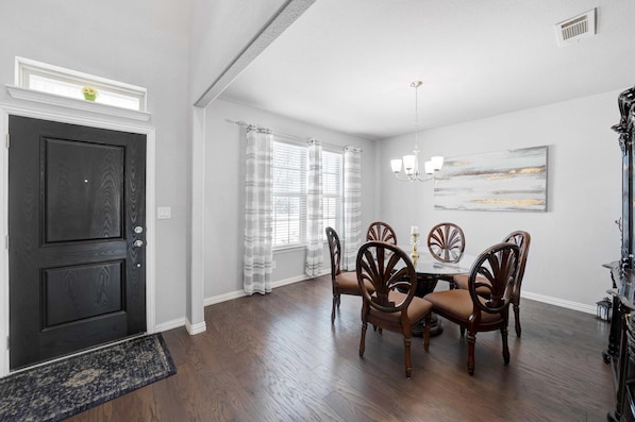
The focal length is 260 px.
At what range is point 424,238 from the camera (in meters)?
4.64

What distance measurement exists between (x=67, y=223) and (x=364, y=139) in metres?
4.72

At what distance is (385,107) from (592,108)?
2420 mm

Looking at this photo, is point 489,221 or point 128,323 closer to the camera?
point 128,323

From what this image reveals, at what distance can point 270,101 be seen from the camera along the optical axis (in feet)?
11.2

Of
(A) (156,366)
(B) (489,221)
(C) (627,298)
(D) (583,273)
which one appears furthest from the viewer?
(B) (489,221)

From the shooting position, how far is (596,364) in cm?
209

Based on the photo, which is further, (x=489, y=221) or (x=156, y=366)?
(x=489, y=221)

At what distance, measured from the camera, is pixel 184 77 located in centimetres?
266

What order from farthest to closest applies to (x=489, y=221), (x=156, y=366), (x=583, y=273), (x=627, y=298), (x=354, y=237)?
(x=354, y=237) > (x=489, y=221) > (x=583, y=273) > (x=156, y=366) > (x=627, y=298)

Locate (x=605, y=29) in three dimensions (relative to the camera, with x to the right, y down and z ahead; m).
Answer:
(2.16, -1.36, 1.99)

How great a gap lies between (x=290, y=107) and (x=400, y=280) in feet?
8.98

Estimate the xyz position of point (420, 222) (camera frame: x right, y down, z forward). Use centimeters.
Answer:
(190, 22, 476)

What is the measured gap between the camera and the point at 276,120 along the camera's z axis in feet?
12.9

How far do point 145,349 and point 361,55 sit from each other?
328cm

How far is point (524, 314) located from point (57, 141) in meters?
5.02

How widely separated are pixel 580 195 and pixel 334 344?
3557 mm

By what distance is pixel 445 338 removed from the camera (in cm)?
251

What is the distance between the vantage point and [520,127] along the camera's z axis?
369 centimetres

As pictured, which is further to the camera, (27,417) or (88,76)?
(88,76)

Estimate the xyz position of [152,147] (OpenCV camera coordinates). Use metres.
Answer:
(-1.59, -0.61, 2.46)

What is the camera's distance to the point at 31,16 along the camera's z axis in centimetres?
195

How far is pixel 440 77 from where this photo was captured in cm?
276
